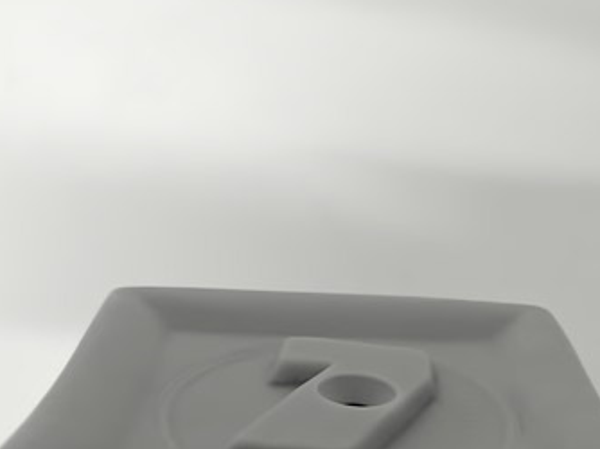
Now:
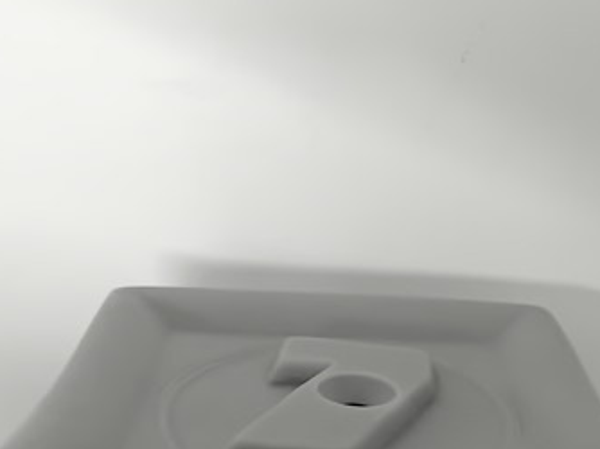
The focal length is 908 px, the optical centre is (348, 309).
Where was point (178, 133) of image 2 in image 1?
out of view
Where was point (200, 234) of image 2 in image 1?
[233, 51]
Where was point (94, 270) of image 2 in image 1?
[170, 88]
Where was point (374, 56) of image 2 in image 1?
out of view
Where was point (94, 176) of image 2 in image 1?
[161, 24]
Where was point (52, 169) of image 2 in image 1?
[134, 24]
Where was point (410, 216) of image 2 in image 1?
[366, 13]
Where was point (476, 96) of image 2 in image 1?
out of view
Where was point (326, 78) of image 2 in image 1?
out of view
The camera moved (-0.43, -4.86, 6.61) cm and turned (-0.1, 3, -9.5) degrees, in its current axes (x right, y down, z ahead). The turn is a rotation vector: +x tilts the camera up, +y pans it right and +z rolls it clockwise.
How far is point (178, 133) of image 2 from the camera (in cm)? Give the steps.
In image 1: out of view, so can't triangulate
Depth by eye: about 12.1 cm
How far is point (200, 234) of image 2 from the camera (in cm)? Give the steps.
In image 1: (233, 51)
Lens distortion: small
Corrected for the turn = (233, 51) rotated by (0.1, -3, 9.5) degrees = (229, 28)
Parallax in y = 28 - 234 = -206 px
Pixels from centre = 28 - 309 = -281 px
Depth = (focal length * move down - pixels from centre * move ahead) / parallax = (908 * (-4.86) - (-281) * 6.61) / (-206) = (-4412.88 - (-1857.41)) / (-206) = -2555.47 / (-206) = 12.4 cm
